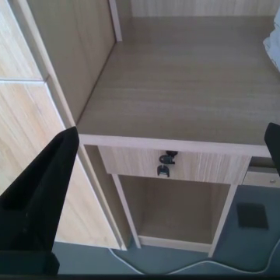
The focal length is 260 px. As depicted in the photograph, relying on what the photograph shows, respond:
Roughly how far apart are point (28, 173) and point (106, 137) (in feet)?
1.17

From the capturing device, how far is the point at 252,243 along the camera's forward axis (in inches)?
37.33

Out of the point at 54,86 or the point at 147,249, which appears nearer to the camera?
the point at 54,86

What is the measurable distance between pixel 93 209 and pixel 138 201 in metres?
0.20

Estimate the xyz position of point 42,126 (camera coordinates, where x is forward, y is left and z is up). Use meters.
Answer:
(0.459, 0.172, 0.023)

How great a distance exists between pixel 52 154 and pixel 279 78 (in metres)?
0.53

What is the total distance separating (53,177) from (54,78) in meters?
0.33

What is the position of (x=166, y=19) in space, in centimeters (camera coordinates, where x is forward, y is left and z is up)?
(70.3, -7.2, 32.9)

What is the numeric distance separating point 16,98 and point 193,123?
29.6 cm

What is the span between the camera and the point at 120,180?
2.009ft

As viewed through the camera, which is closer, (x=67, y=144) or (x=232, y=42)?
(x=67, y=144)

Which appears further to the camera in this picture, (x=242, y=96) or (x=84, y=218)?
(x=84, y=218)

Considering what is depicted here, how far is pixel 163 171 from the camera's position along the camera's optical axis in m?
0.49

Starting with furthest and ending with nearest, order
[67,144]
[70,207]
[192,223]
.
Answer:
[192,223]
[70,207]
[67,144]

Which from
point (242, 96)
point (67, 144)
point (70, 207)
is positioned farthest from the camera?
point (70, 207)

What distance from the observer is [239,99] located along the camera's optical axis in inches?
18.83

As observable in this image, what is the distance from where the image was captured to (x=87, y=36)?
1.605 feet

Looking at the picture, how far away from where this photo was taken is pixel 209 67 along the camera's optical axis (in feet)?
1.80

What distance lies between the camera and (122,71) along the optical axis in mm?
562

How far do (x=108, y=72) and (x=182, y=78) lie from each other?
0.529 feet

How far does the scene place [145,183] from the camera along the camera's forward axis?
0.95m

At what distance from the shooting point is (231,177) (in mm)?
505

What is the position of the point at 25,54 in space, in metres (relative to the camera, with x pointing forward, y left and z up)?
(0.351, 0.153, 0.114)
